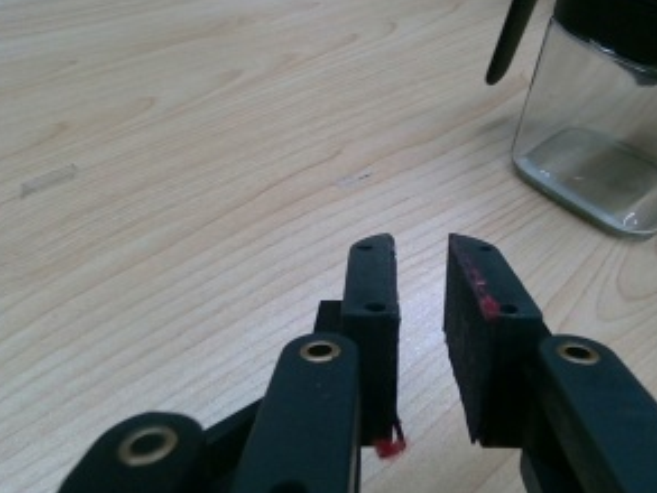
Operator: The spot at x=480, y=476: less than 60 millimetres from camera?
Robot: no
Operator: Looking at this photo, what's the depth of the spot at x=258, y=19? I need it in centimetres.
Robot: Around 32.8 centimetres.
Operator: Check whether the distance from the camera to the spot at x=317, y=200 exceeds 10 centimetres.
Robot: yes
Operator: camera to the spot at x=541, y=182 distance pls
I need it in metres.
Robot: Somewhere near 0.196 metres.
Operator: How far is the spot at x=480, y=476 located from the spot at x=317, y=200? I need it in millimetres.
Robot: Around 119 millimetres, point to point.
